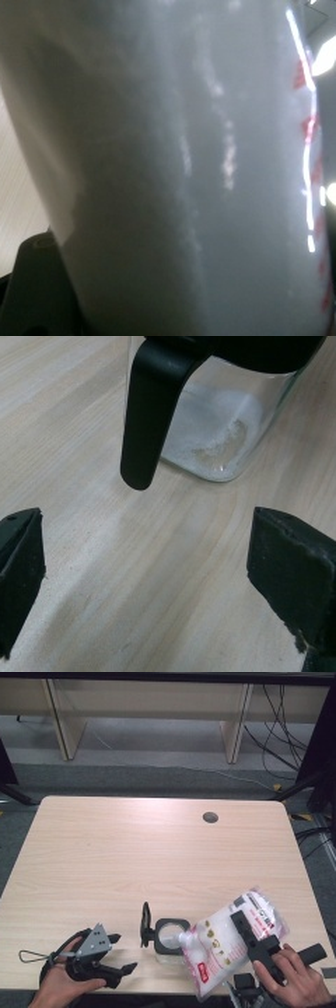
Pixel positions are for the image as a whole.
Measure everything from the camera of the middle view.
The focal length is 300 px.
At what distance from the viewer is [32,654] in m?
0.11

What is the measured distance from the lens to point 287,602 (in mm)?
83

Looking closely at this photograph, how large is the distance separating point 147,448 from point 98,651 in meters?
0.08

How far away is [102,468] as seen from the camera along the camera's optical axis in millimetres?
161

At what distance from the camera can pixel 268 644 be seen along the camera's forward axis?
0.416 feet

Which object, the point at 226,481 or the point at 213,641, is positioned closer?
the point at 213,641

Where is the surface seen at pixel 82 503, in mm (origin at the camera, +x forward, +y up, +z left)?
(147, 0, 43)

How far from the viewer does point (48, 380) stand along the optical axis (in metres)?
0.20

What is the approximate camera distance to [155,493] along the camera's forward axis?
0.520ft

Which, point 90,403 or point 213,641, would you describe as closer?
point 213,641

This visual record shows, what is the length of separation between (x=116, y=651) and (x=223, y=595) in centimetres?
5.0

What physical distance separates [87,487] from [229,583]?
81 millimetres

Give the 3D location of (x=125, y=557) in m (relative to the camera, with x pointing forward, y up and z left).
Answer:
(0.136, -0.024, 0.019)

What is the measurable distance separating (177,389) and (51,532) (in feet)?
0.28

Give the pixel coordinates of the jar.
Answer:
(217, 426)

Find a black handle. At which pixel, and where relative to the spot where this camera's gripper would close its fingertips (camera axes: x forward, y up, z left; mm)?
(145, 413), offset (-7, 39, 1)

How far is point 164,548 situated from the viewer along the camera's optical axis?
14.2 cm

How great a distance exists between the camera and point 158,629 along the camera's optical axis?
122mm

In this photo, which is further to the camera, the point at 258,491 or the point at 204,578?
the point at 258,491
